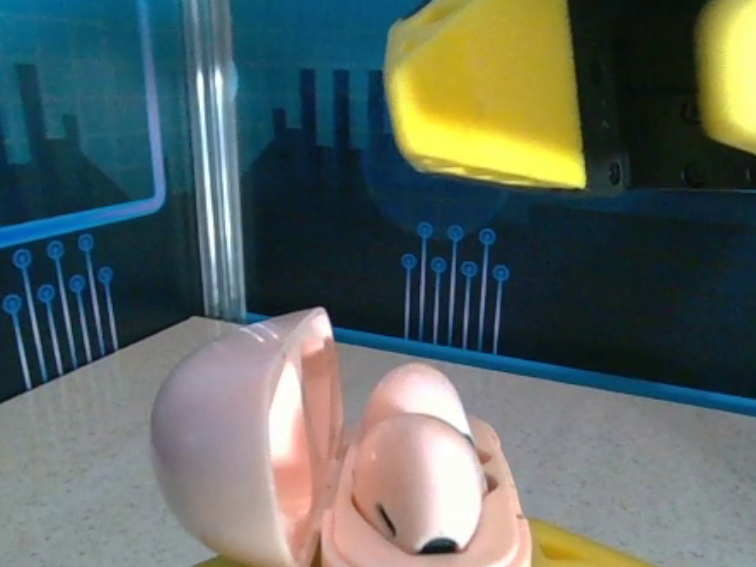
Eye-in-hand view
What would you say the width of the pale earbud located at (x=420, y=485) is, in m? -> around 0.013 meters
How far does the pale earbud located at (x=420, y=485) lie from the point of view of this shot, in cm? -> around 6.0 centimeters
